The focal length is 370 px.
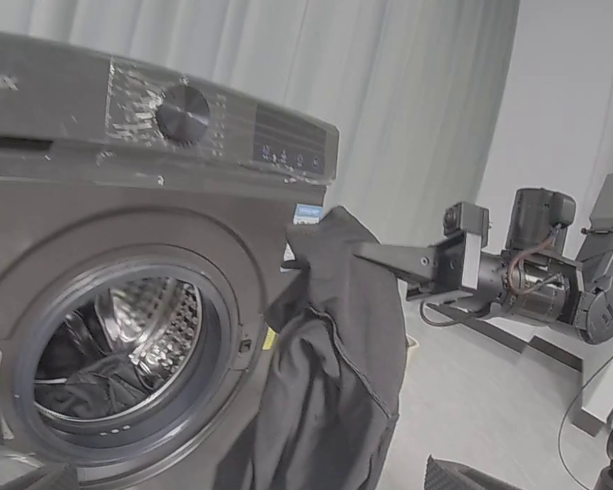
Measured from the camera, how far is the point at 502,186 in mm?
2453

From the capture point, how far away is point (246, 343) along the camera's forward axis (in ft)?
1.961

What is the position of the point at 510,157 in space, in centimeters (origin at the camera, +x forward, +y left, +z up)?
(240.8, -139.6, 61.0)

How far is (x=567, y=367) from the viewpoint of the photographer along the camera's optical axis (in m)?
2.411

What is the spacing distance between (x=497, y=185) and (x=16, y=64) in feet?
8.984

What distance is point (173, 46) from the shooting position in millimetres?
789

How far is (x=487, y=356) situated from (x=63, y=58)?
249.7 cm

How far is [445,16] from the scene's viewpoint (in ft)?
5.039

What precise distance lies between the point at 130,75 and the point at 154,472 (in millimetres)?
591

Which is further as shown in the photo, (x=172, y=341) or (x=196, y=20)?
(x=196, y=20)

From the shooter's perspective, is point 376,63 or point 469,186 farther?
point 469,186

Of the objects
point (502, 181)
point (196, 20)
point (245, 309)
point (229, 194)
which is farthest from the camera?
point (502, 181)

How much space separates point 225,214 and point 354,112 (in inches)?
37.72

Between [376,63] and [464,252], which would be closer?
[464,252]

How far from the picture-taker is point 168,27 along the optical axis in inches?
30.07

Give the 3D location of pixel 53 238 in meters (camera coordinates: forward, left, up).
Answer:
(0.311, 0.246, 0.011)

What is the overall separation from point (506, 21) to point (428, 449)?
8.221 feet

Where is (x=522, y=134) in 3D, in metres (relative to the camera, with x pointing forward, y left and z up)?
(2.341, -1.470, 0.757)

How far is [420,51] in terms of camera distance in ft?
4.822

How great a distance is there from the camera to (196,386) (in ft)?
1.858

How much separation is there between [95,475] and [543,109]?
2.916 meters

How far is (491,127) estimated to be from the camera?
7.768 feet

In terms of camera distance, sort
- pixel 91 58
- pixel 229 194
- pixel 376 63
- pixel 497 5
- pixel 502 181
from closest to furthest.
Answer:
1. pixel 91 58
2. pixel 229 194
3. pixel 376 63
4. pixel 497 5
5. pixel 502 181
